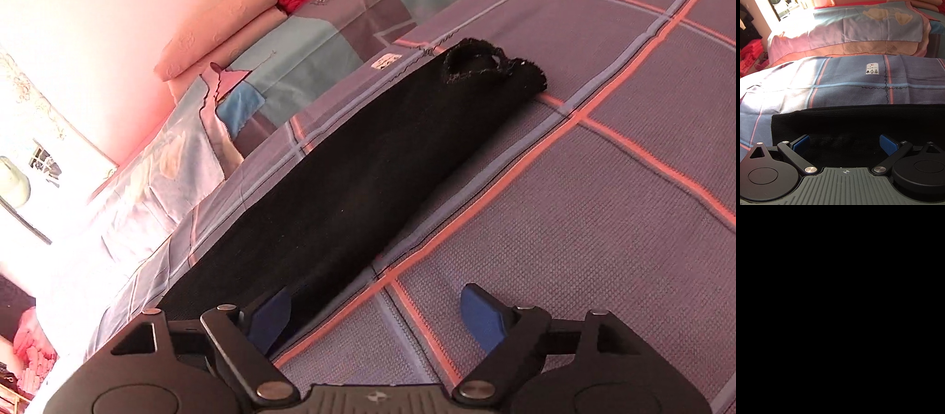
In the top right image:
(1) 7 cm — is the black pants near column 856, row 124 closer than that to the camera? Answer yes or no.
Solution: no
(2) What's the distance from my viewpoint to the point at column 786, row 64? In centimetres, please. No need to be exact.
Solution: 34 cm
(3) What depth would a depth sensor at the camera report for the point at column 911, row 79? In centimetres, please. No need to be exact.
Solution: 20 cm
